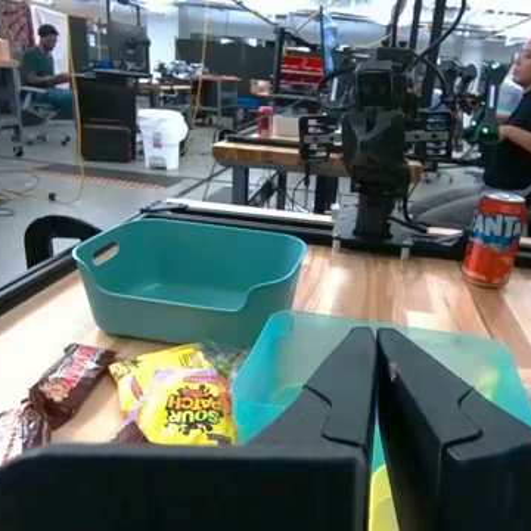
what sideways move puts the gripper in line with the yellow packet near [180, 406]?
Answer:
left by 11.7 cm
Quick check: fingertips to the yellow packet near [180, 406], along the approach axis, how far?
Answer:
18.1 cm
